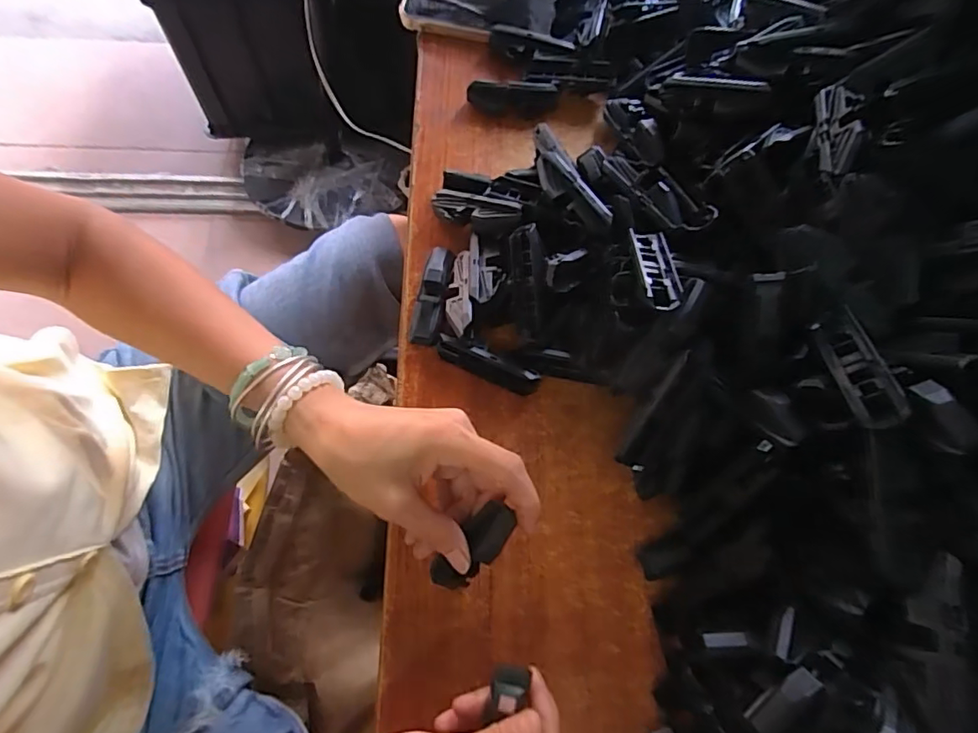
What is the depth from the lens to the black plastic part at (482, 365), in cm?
35.7
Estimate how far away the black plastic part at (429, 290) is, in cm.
37.3
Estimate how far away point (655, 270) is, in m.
0.31
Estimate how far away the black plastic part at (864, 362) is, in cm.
25.9
